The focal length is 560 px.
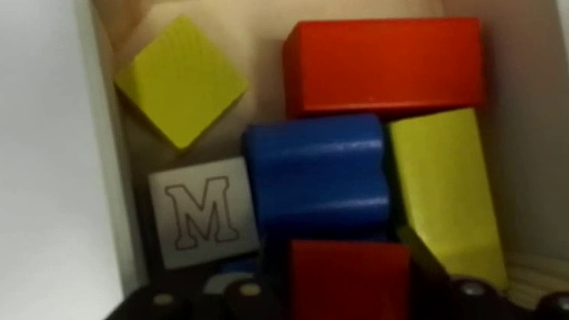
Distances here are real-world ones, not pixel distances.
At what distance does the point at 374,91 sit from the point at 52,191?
0.377ft

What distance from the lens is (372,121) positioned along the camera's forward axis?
18.2 cm

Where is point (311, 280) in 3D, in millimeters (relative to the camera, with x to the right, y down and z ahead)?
(7, 32, 148)

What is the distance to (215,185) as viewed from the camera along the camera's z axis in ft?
0.578

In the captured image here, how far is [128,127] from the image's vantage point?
19.2cm

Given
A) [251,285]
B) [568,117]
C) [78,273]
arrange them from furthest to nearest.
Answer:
[78,273] → [568,117] → [251,285]

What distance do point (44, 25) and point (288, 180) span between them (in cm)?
10.4

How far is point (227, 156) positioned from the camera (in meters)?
0.199

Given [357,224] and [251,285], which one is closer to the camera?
[251,285]

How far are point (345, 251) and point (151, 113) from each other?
0.076m

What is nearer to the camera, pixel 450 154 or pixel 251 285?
pixel 251 285

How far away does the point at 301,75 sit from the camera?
7.18 inches

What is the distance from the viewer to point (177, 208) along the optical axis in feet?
0.569

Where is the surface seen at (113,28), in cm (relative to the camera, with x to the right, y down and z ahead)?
(-5.5, -4.2, 18.1)

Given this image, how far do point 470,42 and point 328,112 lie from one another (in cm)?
5.1

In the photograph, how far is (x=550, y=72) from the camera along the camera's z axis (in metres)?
0.175

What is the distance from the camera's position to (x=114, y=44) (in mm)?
191

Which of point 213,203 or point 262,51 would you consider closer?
point 213,203

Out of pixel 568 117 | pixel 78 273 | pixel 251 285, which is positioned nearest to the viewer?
pixel 251 285

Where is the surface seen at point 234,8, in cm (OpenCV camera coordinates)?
(-1.8, -5.4, 20.7)

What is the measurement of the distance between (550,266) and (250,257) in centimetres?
9.0

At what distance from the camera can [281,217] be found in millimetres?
174

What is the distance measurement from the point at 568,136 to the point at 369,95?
0.057m
